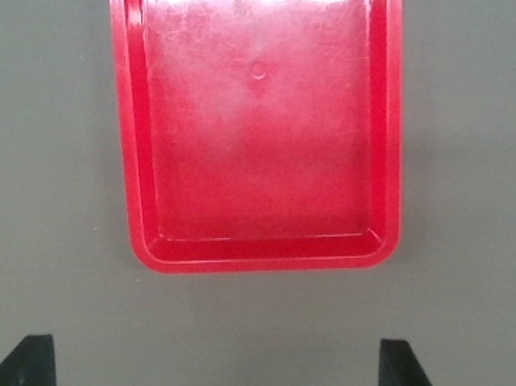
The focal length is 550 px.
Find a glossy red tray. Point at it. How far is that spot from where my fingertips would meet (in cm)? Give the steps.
Where the fingertips would meet: pixel (222, 351), depth: about 16.4 cm
Glossy red tray: pixel (257, 23), depth: about 53.0 cm
Forward = object depth - fingertip depth = 53.0 - 16.4 = 36.6 cm
Right of the fingertips: about 0.9 cm
Down from the fingertips: about -18.2 cm
Distance = sqrt(forward^2 + right^2 + down^2) = sqrt(36.6^2 + 0.9^2 + (-18.2)^2) = 40.9 cm
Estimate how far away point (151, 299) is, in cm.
58.6
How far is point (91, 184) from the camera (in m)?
0.565
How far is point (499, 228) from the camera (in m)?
0.562
